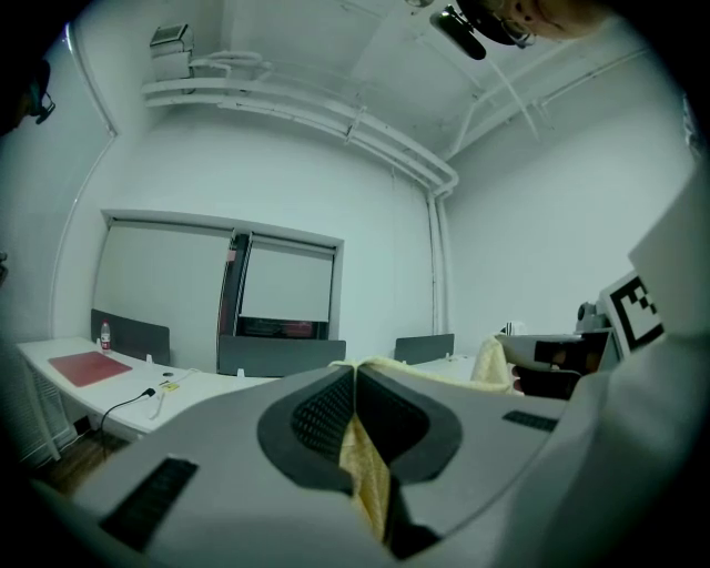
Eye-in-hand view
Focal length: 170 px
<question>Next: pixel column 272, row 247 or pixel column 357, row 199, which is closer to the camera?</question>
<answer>Pixel column 272, row 247</answer>
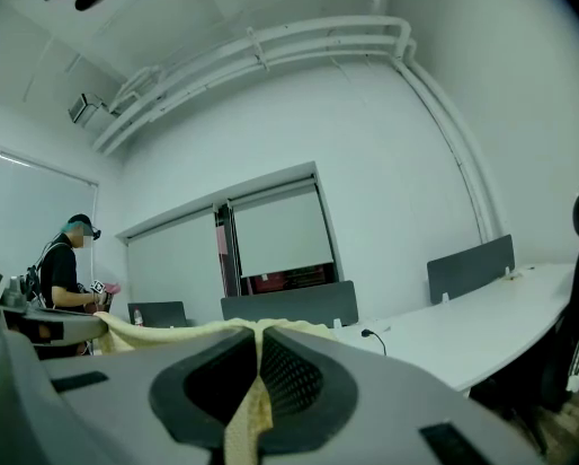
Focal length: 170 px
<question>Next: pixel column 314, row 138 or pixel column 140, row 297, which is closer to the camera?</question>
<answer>Pixel column 314, row 138</answer>
